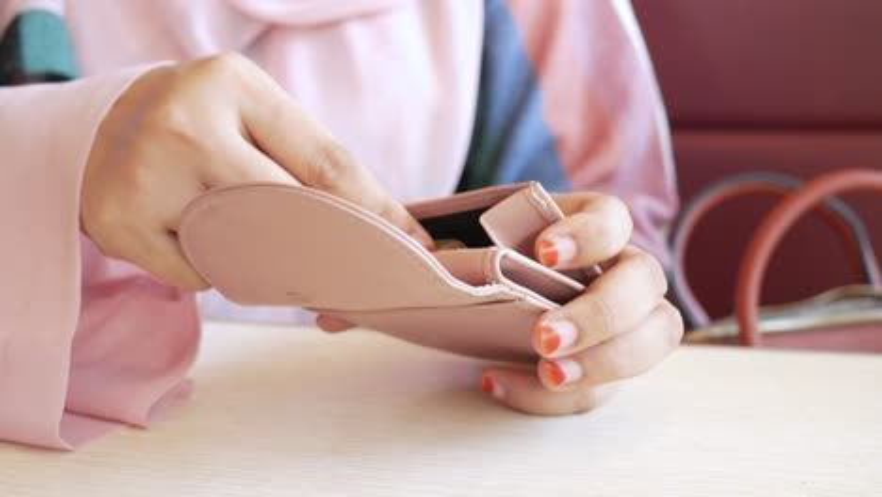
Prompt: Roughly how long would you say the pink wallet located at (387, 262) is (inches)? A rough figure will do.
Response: Approximately 5 in.

